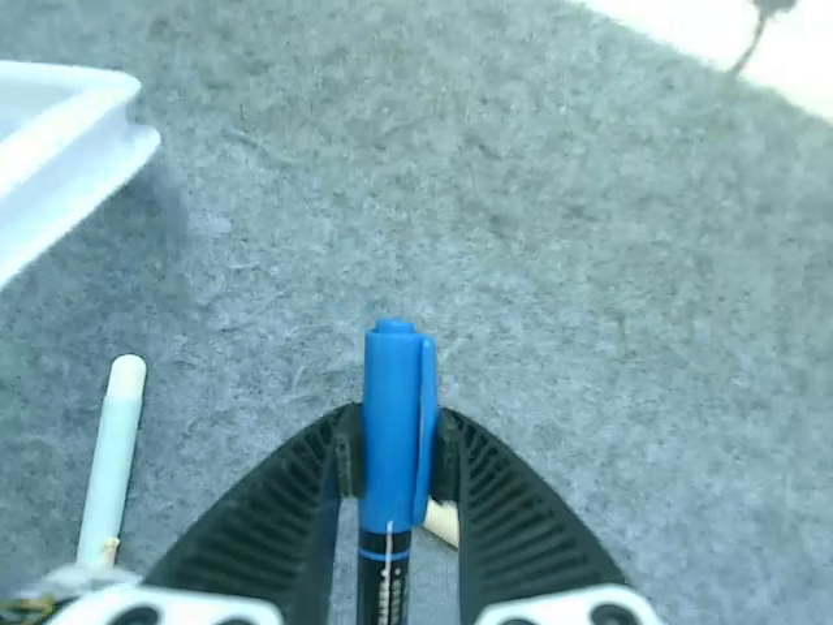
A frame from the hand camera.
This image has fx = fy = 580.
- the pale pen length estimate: 8 centimeters
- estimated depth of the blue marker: 12 centimeters
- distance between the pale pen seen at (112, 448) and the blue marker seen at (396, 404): 14 centimeters
